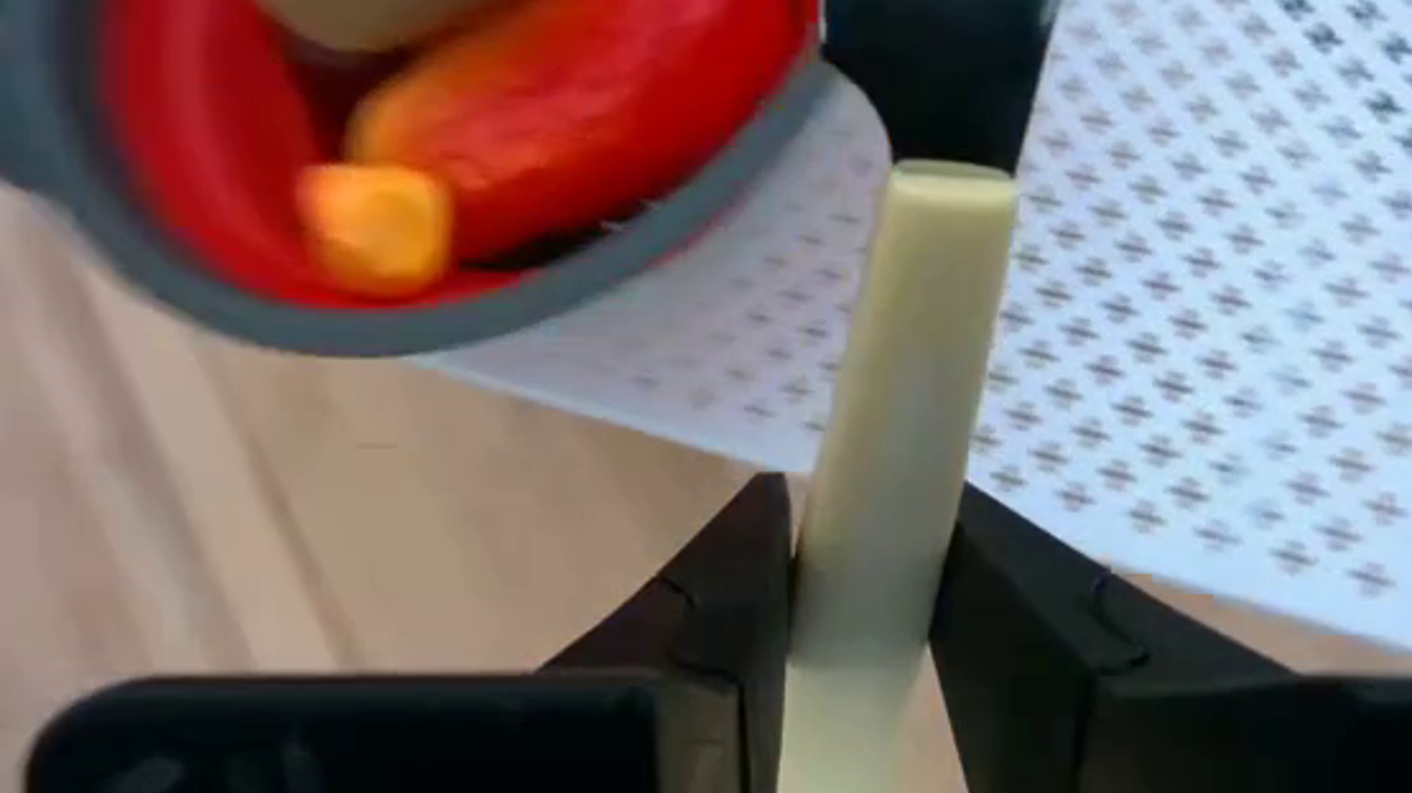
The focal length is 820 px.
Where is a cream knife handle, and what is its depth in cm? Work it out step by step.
Pixel: (885, 488)
Opposite edges: (814, 477), (956, 508)
Size in pixels = sqrt((956 - 814)^2 + (508 - 477)^2) = 145 px
Actual size ≈ 1.5 cm
Distance from the camera = focal length * actual size / size in pixels = 820 * 1.5 / 145 = 8.5 cm
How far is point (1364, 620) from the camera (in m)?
0.180
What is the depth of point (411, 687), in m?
0.034
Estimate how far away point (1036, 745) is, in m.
0.066
